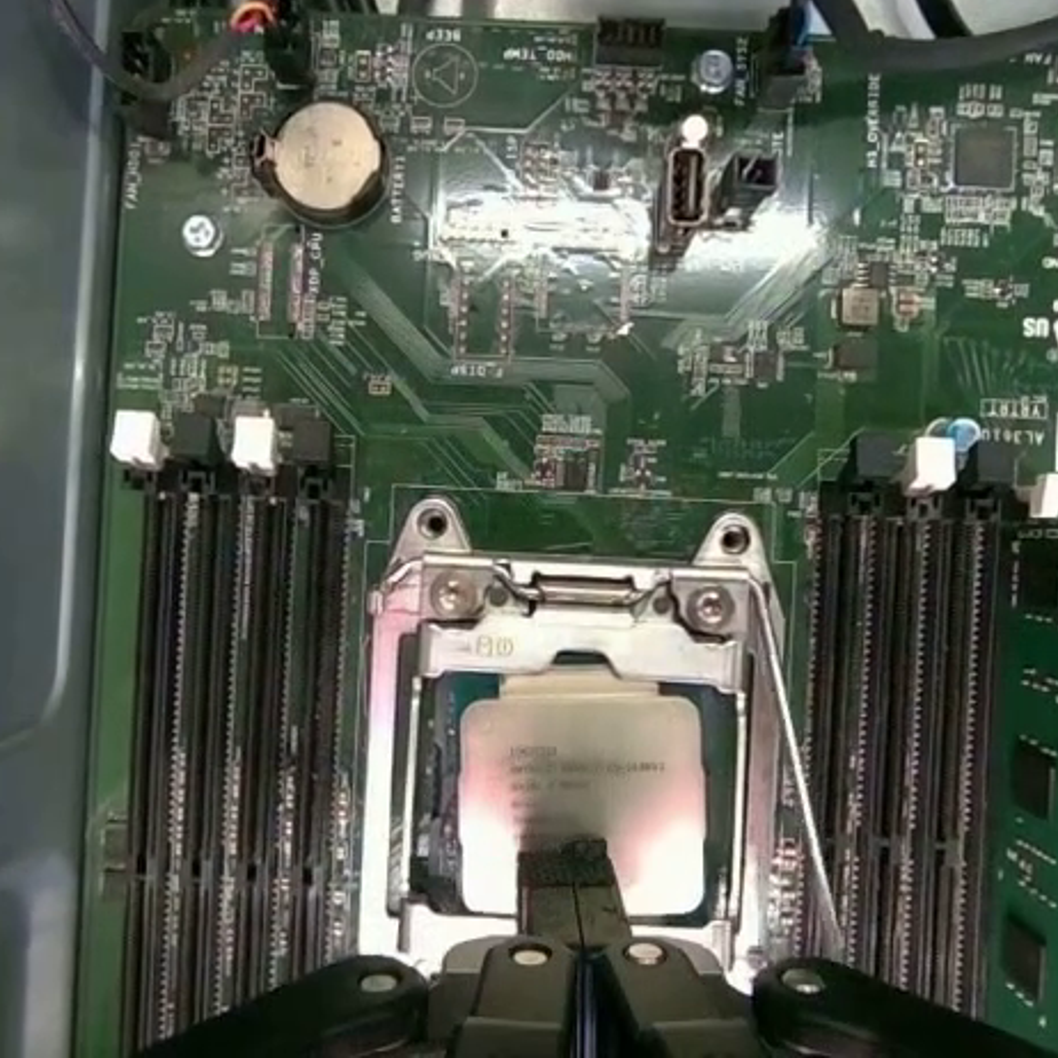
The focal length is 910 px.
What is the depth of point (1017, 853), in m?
0.154
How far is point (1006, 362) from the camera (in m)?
0.169
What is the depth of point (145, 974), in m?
0.167
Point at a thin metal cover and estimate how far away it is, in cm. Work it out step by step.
Location: (603, 766)
Edge pixels: (459, 799), (704, 799)
Span in pixels = 704 - 459 = 245 px
Actual span ≈ 4.3 cm
Depth = focal length · actual span / span in pixels = 910 · 4.3 / 245 = 16.0 cm
